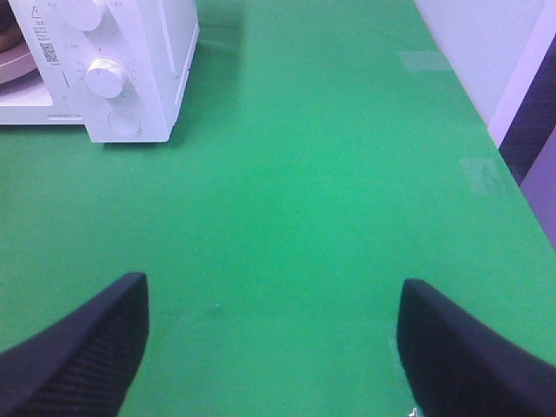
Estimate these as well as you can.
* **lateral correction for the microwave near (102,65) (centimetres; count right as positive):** -16
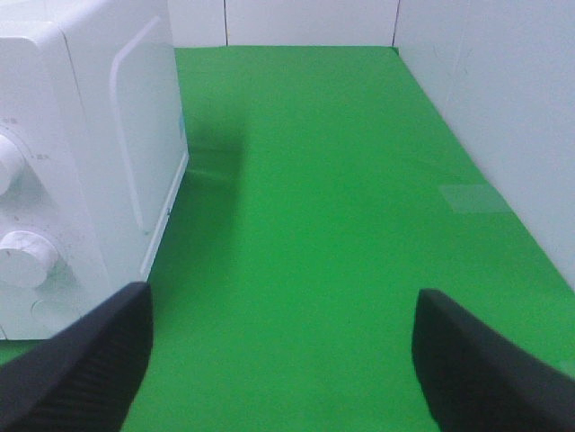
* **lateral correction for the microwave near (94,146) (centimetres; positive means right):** -12
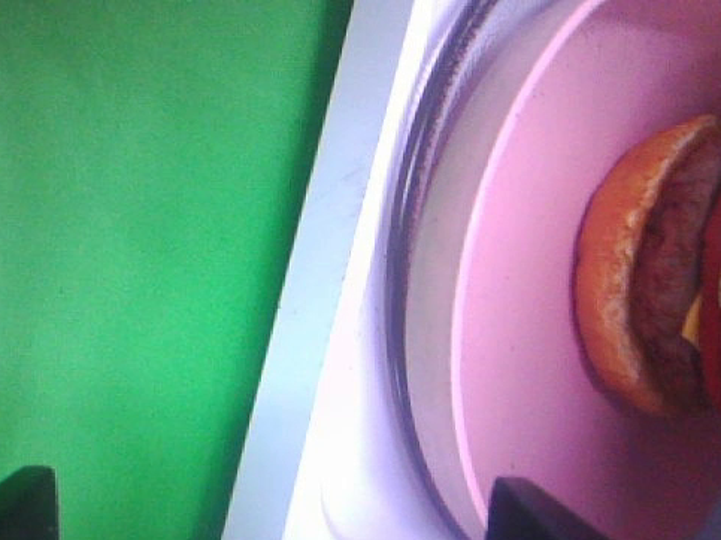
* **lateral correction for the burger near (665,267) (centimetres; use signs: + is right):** 12
